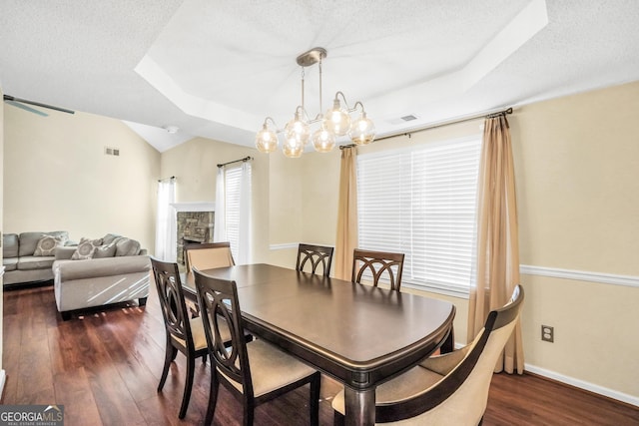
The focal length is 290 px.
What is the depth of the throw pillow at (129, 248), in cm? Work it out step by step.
Edges: (116, 247), (140, 247)
True span: about 34.6 cm
Span in the image = 140 - 116 = 24 px
Depth = focal length * true span / span in the image = 290 * 34.6 / 24 = 418.1 cm
